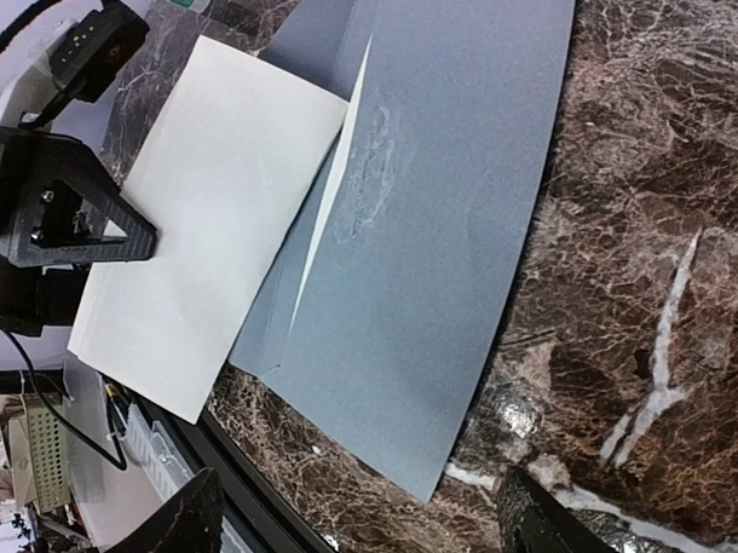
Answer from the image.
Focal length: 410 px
the surface at (448,243) to the surface at (641,405) straight line (inches): 3.2
the surface at (448,243) depth value (inches): 5.5
straight-line distance the surface at (379,191) to the surface at (372,487) (inches): 4.7
larger camera distance the surface at (372,487) or the surface at (640,182): surface at (372,487)
